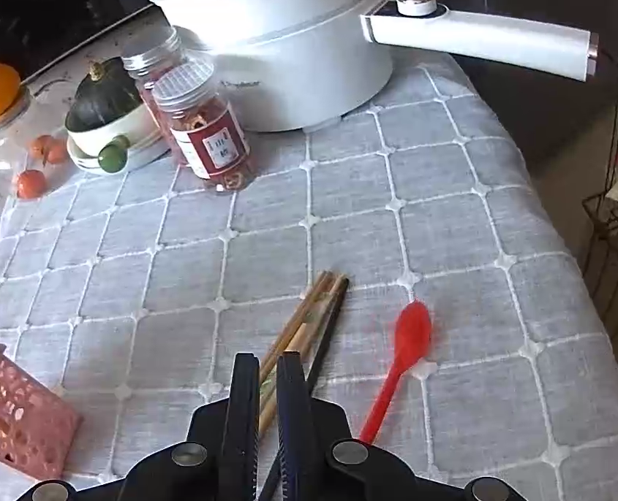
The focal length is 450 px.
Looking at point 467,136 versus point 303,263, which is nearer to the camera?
point 303,263

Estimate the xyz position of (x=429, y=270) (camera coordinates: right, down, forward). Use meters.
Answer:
(0.086, 0.014, 0.314)

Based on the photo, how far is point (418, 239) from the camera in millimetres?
333

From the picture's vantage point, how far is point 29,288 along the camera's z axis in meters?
0.411

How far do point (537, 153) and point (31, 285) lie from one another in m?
0.775

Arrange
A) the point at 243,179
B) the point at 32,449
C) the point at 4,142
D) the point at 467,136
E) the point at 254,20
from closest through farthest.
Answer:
the point at 32,449 < the point at 254,20 < the point at 467,136 < the point at 243,179 < the point at 4,142

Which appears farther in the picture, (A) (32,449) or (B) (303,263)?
(B) (303,263)

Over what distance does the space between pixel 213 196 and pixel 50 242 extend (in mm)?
204

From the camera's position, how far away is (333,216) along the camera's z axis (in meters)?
0.371

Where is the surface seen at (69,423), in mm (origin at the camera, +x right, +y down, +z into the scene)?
(-181, 134, 291)

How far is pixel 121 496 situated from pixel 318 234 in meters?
0.306

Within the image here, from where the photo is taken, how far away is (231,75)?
392 mm

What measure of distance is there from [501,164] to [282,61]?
0.211m

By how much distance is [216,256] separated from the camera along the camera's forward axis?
1.233 ft

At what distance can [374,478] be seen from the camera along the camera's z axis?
0.229 feet

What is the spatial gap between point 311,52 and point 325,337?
24.6 centimetres

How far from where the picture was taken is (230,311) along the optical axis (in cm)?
33.7

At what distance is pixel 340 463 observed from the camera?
0.074 m

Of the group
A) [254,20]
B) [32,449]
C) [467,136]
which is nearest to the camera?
[32,449]

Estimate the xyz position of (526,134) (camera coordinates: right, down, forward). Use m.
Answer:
(0.352, -0.185, 0.648)

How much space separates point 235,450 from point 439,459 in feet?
0.639

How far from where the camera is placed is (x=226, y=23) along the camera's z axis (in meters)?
0.347

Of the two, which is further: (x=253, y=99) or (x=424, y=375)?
(x=253, y=99)
